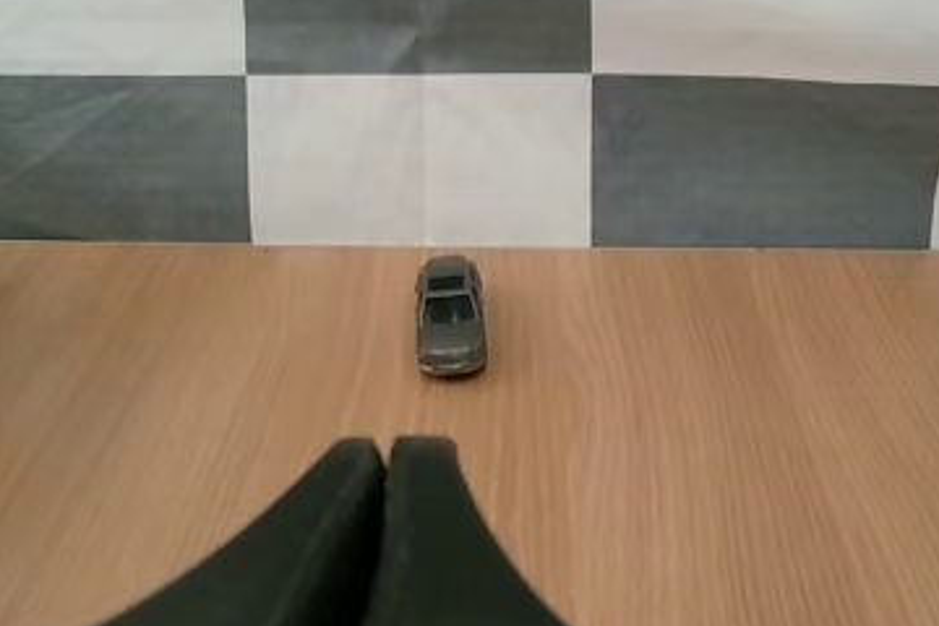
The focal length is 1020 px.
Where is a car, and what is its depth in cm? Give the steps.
Location: (449, 283)
Endpoints: (419, 316), (484, 314)
Span in pixels = sqrt((484 - 419)**2 + (316 - 314)**2) = 65 px
Real span ~ 2.5 cm
Distance = focal length * real span / span in pixels = 1020 * 2.5 / 65 = 39.2 cm
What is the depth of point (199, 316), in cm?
41.4
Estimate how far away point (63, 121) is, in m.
0.458
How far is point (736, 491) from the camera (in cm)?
32.6
